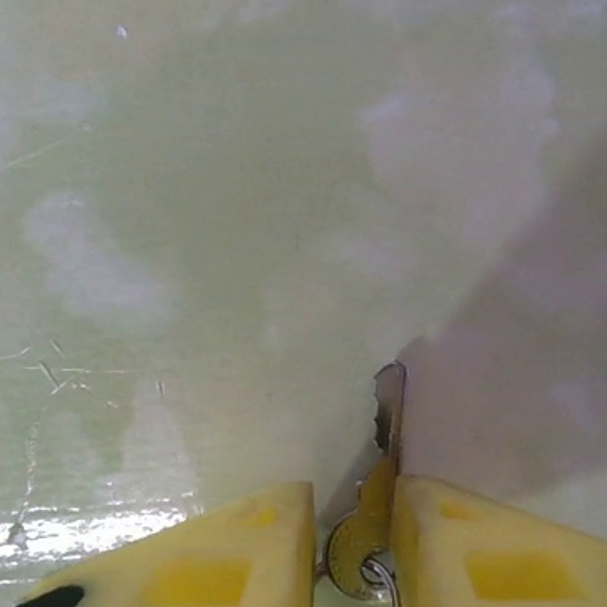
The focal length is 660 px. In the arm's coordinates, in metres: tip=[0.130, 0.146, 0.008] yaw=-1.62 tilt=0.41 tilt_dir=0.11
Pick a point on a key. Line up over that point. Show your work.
Key: at (384, 456)
Where the gripper would land: (358, 503)
Offset right in the picture ≈ 0.005 m
Offset up in the picture ≈ 0.007 m
Picture right, in the arm's axes = (cos(yaw), sin(yaw)) = (cos(-1.62), sin(-1.62)) = (-0.049, -0.999)
Picture up, in the arm's axes = (-sin(yaw), cos(yaw)) = (0.999, -0.049)
Move = offset right × picture right + offset up × picture up = 0.005 × (-0.049, -0.999) + 0.007 × (0.999, -0.049) = (0.007, -0.005) m
New position = tip + move = (0.130, 0.146) + (0.007, -0.005) = (0.137, 0.141) m
Length of the move = √(0.007² + (-0.005)²) = 0.009 m
Lined up before moving (within 0.02 m)? 0.009 < 0.02, so yes
